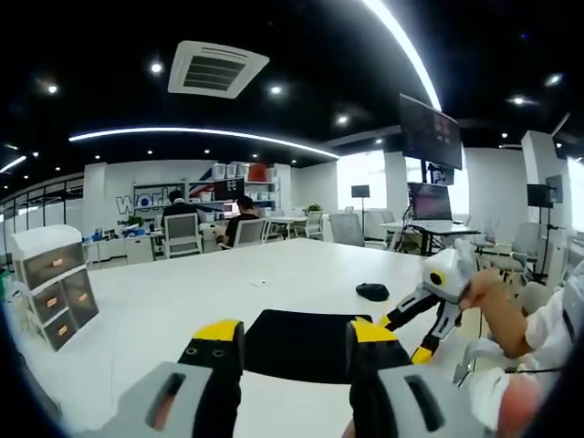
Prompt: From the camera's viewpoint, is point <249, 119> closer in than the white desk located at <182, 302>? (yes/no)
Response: no

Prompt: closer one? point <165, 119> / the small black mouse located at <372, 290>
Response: That's the small black mouse located at <372, 290>.

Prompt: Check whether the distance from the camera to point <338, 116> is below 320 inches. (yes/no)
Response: yes

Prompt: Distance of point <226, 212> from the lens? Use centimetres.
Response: Somewhere near 321.3 centimetres.

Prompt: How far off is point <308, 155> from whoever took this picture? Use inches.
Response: 231.4 inches or so.

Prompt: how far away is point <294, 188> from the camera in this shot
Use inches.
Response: Maybe 270.3 inches.

